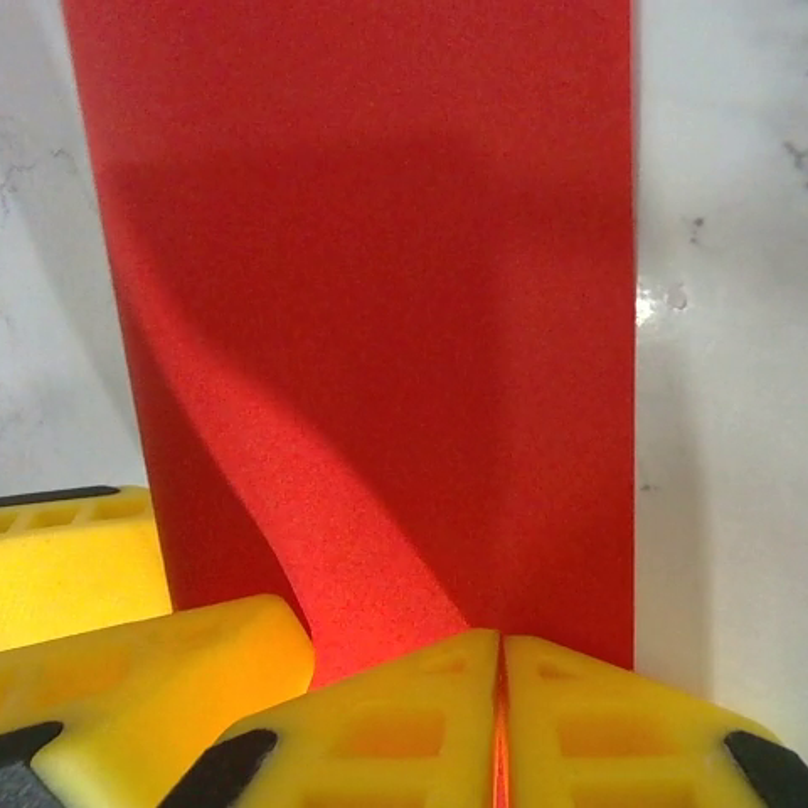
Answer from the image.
Looking at the image, how far left or right of the fingertips is the red sheet near (x=369, y=201) in cm?
left by 1.9 cm
Quick one: in the hand's frame, is the red sheet near (x=369, y=201) up or down from the tool line, and how far in cm?
up by 6.0 cm
I need the approach-axis distance from the fingertips to the red sheet near (x=369, y=201). Report lengths in cm.
2.6 cm
